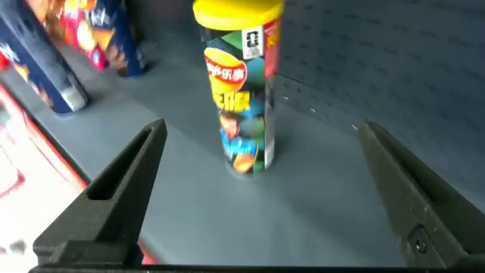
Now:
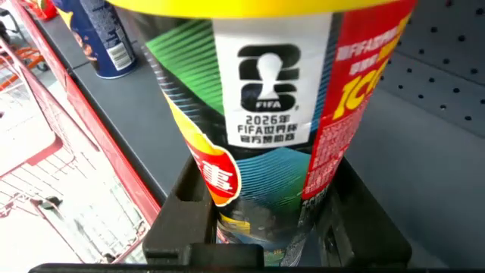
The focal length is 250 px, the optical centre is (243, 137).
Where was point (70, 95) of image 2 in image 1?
[31, 135]
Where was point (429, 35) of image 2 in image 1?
[301, 65]
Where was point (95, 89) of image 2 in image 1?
[53, 128]
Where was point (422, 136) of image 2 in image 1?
[310, 136]
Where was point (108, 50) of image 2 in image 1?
[62, 95]
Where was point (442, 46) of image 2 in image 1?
[310, 72]
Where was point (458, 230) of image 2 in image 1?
[326, 199]
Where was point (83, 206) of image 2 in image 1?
hidden
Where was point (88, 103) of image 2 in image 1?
[48, 140]
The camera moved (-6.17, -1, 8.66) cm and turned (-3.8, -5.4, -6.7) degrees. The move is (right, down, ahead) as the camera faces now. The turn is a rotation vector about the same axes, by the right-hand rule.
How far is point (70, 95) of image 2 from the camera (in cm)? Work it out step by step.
In image 1: (31, 135)
Lens distortion: small
Corrected for the turn = (31, 135) rotated by (3.8, 5.4, 6.7) degrees = (70, 97)
Parallax in y = 97 − 95 = 2 px, too small to triangulate
Depth ≈ 39.0 cm
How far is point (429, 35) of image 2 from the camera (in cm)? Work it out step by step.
In image 1: (301, 65)
Lens distortion: small
Corrected for the turn = (301, 65) rotated by (3.8, 5.4, 6.7) degrees = (337, 53)
Parallax in x = 337 − 429 = -92 px
Pixels from centre = 337 − 243 = 94 px
Depth = (focal length × move right − pixels from centre × move ahead) ÷ parallax = (250 × (-6.17) − 94 × 8.66) ÷ (-92) = (-1542.5 − 814.04) ÷ (-92) = -2356.54 ÷ (-92) = 25.6 cm
